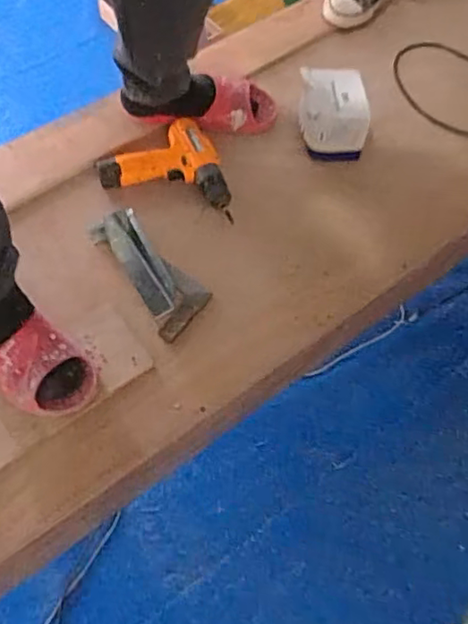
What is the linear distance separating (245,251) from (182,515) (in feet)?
2.750

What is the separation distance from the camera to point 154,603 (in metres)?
1.418

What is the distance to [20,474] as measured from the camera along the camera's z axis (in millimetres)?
784

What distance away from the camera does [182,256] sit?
0.937 m

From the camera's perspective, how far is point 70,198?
3.133 feet

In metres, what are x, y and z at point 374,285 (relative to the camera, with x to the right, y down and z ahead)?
(0.239, -0.052, 1.050)

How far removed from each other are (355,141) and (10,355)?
2.091 feet

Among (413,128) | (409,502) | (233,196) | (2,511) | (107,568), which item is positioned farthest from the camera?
(409,502)

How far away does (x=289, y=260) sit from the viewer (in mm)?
964

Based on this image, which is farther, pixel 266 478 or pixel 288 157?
pixel 266 478

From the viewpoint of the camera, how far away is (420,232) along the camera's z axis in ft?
3.638

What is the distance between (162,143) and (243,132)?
14.8 cm

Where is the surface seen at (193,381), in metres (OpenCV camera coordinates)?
(-0.060, 0.095, 0.851)

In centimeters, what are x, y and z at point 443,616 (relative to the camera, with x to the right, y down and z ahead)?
(41.6, 60.6, 137.0)

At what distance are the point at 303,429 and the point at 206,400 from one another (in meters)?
0.883

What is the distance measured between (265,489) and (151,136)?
0.989 metres

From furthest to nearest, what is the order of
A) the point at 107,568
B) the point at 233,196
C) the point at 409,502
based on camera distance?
the point at 409,502 > the point at 107,568 > the point at 233,196

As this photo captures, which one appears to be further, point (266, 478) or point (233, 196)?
point (266, 478)

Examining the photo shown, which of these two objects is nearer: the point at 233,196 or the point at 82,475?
the point at 82,475

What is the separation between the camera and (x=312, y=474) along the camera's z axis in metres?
1.626

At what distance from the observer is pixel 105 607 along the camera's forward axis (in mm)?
1389

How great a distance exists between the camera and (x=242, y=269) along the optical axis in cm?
95.1

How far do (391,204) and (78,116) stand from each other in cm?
61.9
